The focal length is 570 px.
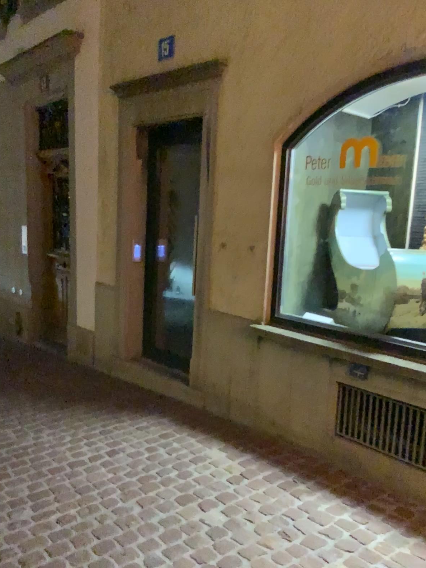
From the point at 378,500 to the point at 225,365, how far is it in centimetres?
145

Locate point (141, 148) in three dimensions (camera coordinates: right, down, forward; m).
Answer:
(-0.59, -1.13, 4.81)

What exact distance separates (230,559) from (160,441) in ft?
4.16

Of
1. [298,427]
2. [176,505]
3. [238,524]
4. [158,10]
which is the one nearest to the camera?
[238,524]

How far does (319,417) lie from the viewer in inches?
128

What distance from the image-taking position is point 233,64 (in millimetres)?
3702

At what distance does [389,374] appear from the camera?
2.89 metres

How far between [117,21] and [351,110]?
219 centimetres

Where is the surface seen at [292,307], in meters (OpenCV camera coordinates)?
(0.53, 0.15, 3.78)

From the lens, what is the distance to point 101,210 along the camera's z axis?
196 inches

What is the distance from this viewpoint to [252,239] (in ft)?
11.9

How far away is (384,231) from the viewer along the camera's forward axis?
3.14 meters

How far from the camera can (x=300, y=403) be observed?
334 centimetres

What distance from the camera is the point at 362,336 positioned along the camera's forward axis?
3142mm

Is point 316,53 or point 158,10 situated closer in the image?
point 316,53

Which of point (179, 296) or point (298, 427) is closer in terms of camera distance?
point (298, 427)

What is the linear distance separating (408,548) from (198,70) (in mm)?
3144

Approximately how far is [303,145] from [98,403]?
2.30 metres

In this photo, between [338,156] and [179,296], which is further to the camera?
[179,296]

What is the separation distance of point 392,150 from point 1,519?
3130mm

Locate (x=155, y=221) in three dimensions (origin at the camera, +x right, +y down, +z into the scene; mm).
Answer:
(-496, -544, 4983)

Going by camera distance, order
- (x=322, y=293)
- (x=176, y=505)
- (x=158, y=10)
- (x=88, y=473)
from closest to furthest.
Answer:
(x=176, y=505), (x=88, y=473), (x=322, y=293), (x=158, y=10)

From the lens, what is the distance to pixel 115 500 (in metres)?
2.72
